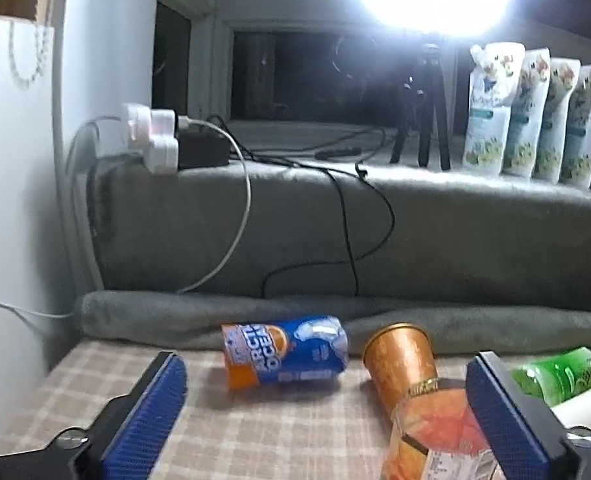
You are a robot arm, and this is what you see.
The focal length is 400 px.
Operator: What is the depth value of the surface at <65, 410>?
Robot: 32.1 cm
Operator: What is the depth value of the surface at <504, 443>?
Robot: 7.8 cm
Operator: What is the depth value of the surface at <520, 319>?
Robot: 42.4 cm
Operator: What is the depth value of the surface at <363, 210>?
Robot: 43.6 cm
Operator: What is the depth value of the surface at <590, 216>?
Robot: 41.5 cm
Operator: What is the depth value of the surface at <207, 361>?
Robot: 42.0 cm
